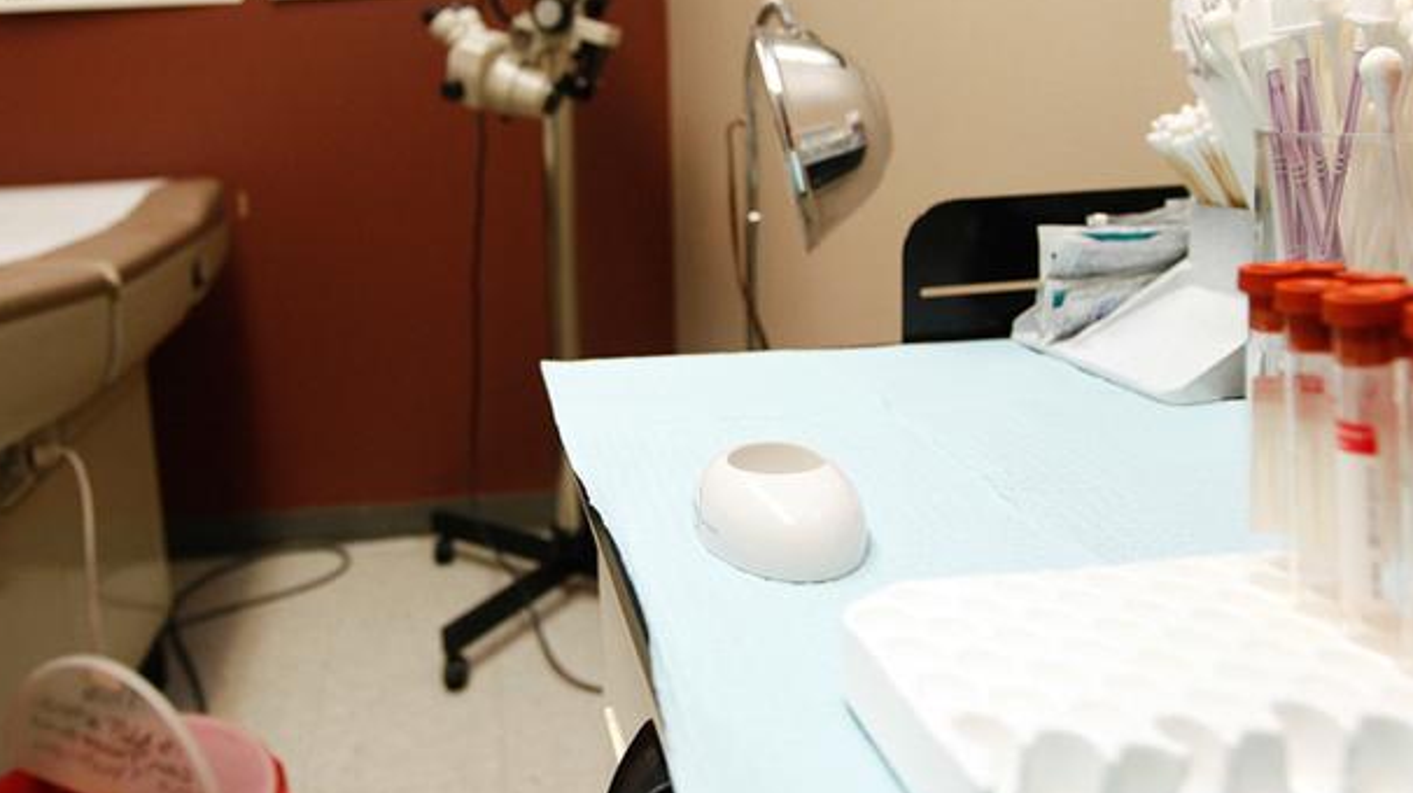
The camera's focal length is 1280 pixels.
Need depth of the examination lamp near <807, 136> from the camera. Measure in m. Approximately 0.964 m.
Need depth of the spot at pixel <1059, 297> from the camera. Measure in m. Approximately 1.074 m.
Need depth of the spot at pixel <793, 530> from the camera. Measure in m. Approximately 0.720 m.
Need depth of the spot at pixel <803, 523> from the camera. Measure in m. Approximately 0.723 m.
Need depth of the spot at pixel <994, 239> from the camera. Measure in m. Approximately 1.131 m.
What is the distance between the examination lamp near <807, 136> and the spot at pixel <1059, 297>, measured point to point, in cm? Approximately 28.2 cm.
